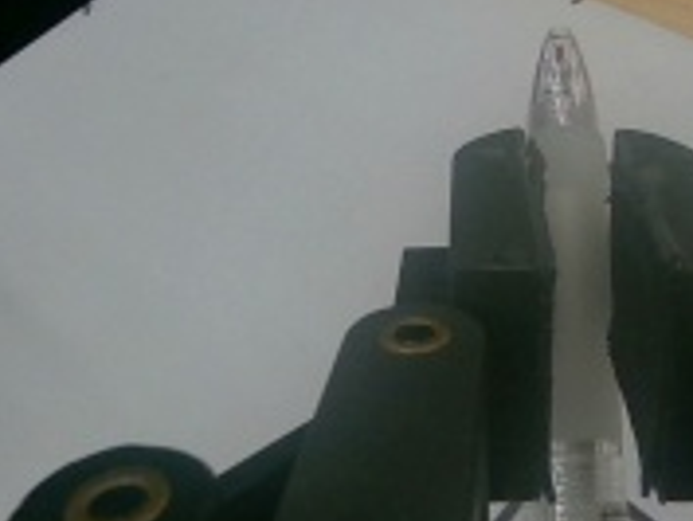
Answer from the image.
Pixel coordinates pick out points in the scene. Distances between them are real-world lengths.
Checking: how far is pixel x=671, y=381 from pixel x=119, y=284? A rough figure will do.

approx 27 centimeters

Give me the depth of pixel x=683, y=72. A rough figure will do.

It's about 30 centimeters away.

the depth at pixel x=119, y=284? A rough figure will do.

Close to 32 centimeters.

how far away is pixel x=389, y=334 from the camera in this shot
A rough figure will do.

7 centimeters or so.

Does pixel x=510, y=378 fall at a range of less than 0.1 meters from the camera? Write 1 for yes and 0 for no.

1

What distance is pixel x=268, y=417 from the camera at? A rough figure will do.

About 27 centimeters.

